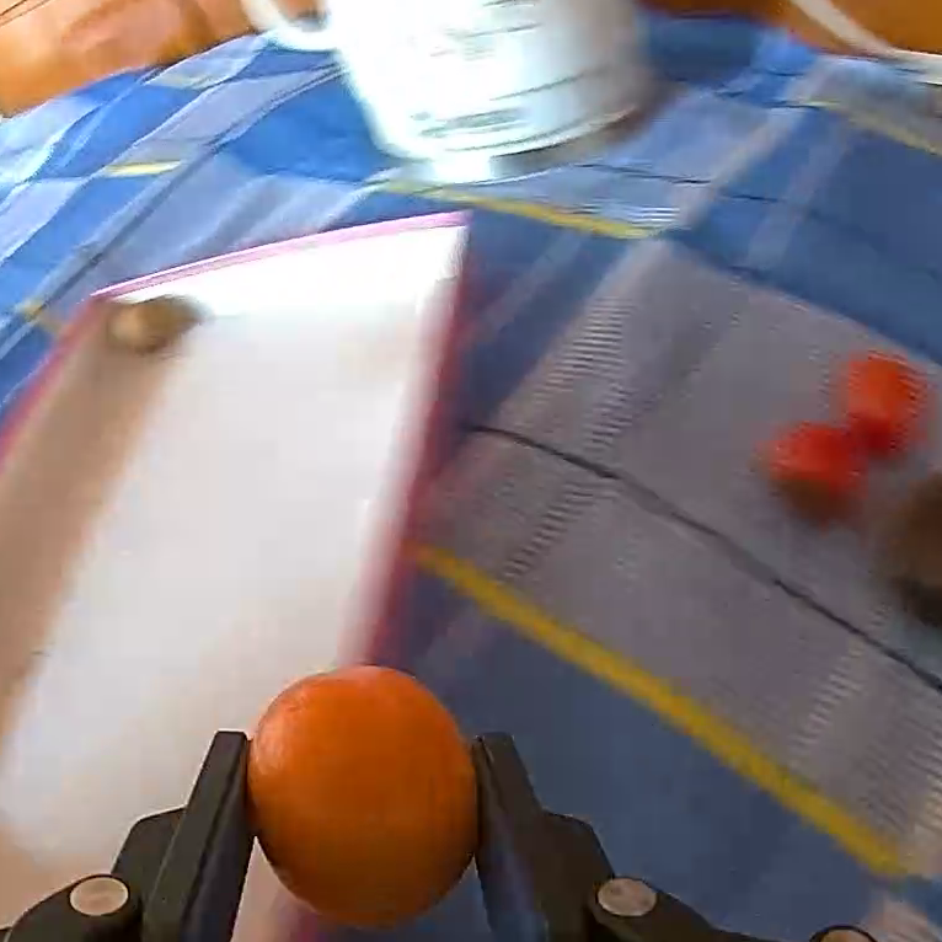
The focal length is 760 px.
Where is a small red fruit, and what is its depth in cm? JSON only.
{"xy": [884, 395], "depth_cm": 17.3}
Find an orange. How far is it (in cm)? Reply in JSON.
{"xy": [359, 766], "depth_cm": 10.1}
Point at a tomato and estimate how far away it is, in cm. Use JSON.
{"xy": [809, 461], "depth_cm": 17.2}
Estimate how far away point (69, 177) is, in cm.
59.3
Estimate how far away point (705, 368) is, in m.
0.219
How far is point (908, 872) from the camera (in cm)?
12.7
